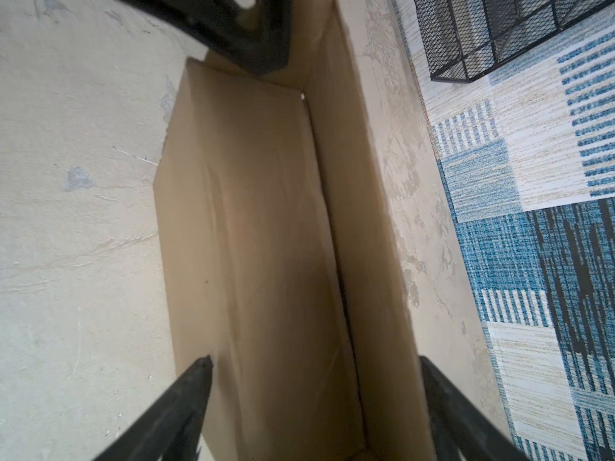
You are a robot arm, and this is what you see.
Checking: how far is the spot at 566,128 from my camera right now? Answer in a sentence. Looking through the camera, the spot at 566,128 is about 0.390 m away.
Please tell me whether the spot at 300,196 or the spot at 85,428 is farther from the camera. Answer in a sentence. Measured from the camera, the farther of the spot at 300,196 and the spot at 85,428 is the spot at 85,428.
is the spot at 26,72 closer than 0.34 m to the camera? Yes.
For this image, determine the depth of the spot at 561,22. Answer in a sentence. The scene depth at the spot at 561,22 is 0.326 m.
